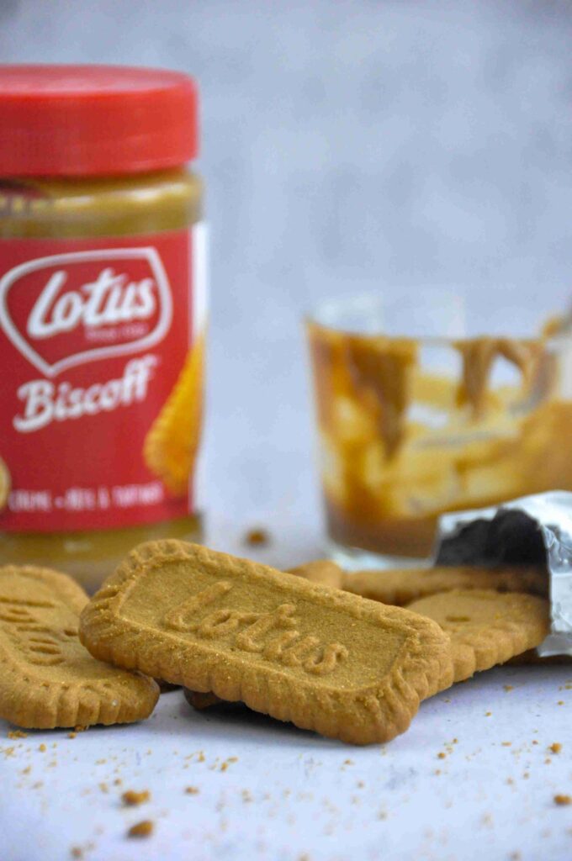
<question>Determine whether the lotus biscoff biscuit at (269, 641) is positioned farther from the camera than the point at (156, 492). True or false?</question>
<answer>false</answer>
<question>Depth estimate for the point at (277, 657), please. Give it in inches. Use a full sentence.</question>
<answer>Measured from the camera, the point at (277, 657) is 12.5 inches away.</answer>
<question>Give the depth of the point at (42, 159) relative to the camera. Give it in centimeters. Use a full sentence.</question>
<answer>The z-distance from the camera to the point at (42, 159) is 36.7 centimeters.</answer>
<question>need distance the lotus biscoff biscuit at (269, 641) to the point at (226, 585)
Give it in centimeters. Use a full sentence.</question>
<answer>The segment joining the lotus biscoff biscuit at (269, 641) and the point at (226, 585) has a length of 1.5 centimeters.</answer>
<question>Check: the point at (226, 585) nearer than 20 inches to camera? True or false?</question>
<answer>true</answer>
